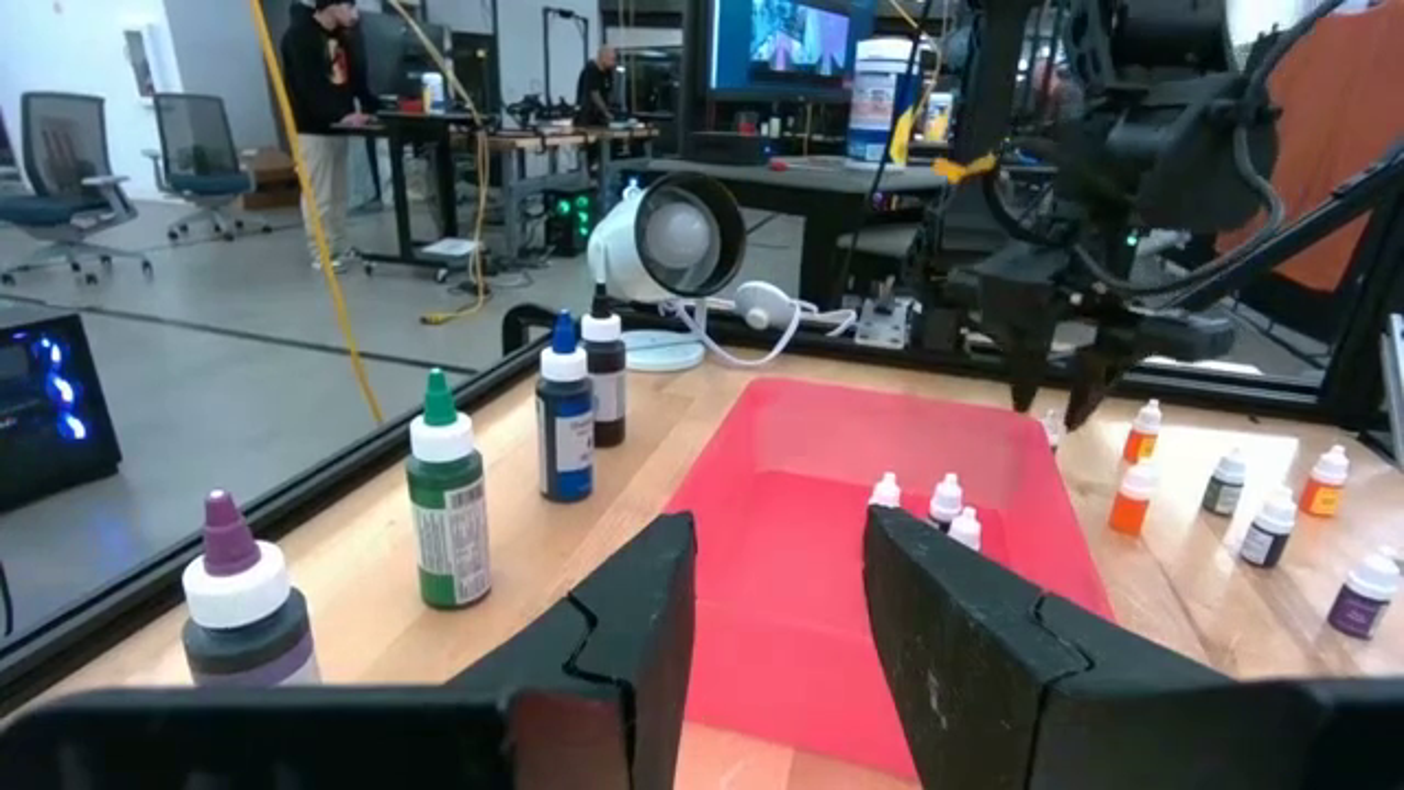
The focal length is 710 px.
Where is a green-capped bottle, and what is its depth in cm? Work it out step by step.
Position in the image: (446, 459)
Edges: (436, 369), (456, 607)
Span in the image = sqrt((456 - 436)^2 + (607 - 369)^2) = 239 px
True span ≈ 11.8 cm
Distance from the camera = focal length * true span / span in the image = 710 * 11.8 / 239 = 35.1 cm
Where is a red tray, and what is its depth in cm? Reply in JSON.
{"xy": [786, 687], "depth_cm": 26.0}
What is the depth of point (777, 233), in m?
1.175
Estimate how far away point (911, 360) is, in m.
0.716
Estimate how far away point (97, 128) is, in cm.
341.3
